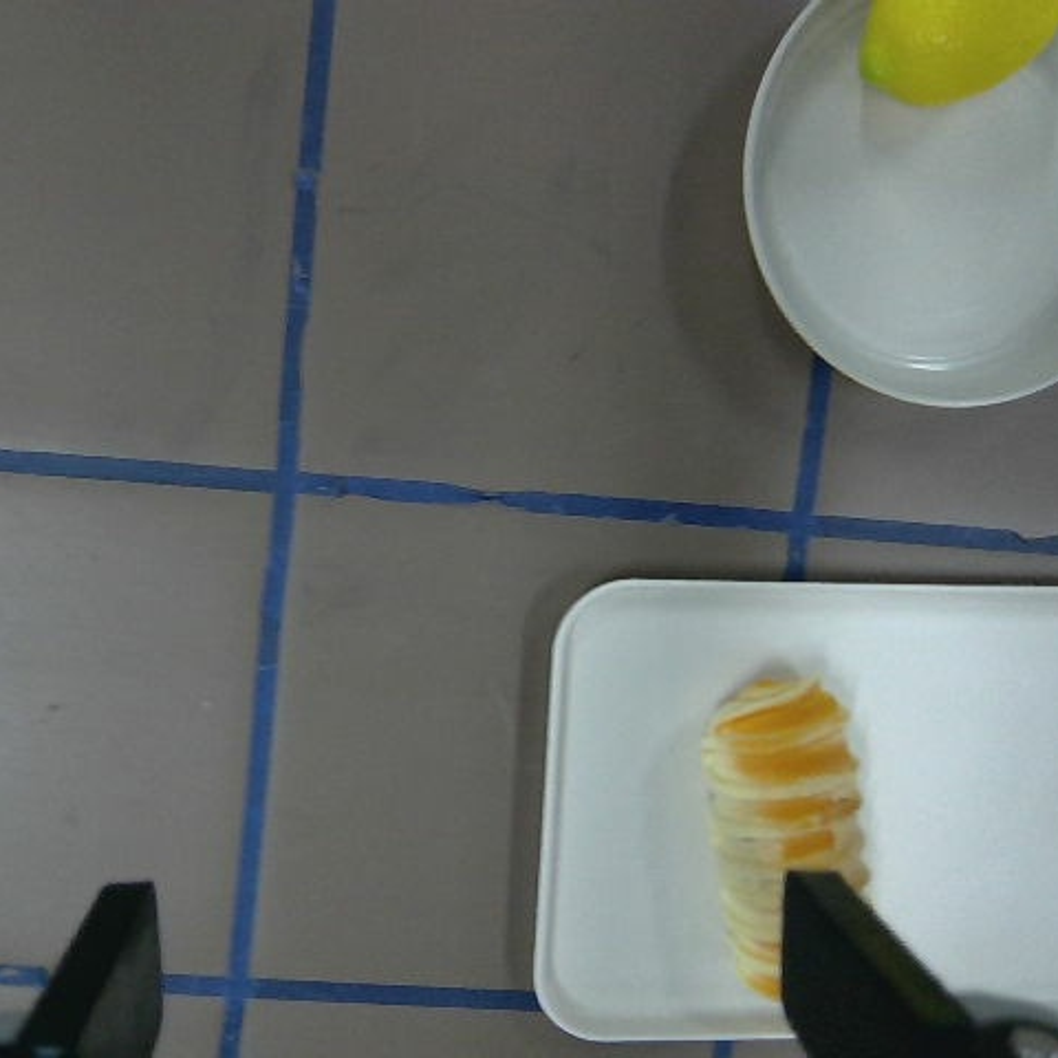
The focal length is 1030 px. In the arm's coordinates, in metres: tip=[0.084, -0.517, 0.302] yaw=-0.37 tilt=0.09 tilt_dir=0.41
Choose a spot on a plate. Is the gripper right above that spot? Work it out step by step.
Plate: at (959, 682)
Going straight down, the gripper lands at: (374, 624)
Error right in the image ~ 0.277 m
Error up in the image ~ -0.035 m
Image right, in the arm's axes = (cos(yaw), sin(yaw)) = (cos(-0.37), sin(-0.37)) = (0.932, -0.362)
Image up, in the arm's axes = (-sin(yaw), cos(yaw)) = (0.362, 0.932)
Move = error right * image right + error up * image up = 0.277 * (0.932, -0.362) + (-0.035) * (0.362, 0.932) = (0.245, -0.133) m
Target = tip + move = (0.084, -0.517) + (0.245, -0.133) = (0.329, -0.650) m
Distance to move = sqrt(0.245**2 + (-0.133)**2) = 0.279 m
Lined up (within 0.02 m)? 0.279 >= 0.02, so no
